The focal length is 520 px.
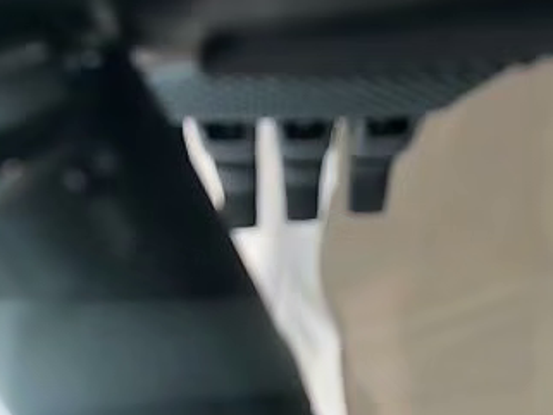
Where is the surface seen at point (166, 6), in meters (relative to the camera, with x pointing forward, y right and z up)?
(0.063, -0.013, 0.024)

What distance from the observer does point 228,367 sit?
2.83 inches

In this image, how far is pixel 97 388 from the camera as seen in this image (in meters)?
0.067

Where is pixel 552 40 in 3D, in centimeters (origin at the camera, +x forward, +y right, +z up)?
(6.8, 3.6, 2.2)

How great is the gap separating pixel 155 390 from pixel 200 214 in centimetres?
2.4

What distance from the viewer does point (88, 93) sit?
0.206ft

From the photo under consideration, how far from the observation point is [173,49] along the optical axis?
0.225ft

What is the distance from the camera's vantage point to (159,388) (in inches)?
2.69

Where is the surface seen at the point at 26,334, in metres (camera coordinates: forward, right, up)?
(0.066, -0.031, -0.016)

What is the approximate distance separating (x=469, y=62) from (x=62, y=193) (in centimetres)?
5.7

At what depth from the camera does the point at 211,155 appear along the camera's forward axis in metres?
0.127

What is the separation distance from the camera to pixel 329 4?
6.3 centimetres

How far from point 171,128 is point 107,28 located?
0.014 metres

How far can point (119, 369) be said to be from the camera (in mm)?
67

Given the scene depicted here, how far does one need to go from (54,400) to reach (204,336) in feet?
0.066

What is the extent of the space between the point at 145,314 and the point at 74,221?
0.014 metres

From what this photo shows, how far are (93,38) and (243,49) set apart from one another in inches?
0.71

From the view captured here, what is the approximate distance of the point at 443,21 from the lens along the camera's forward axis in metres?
0.065
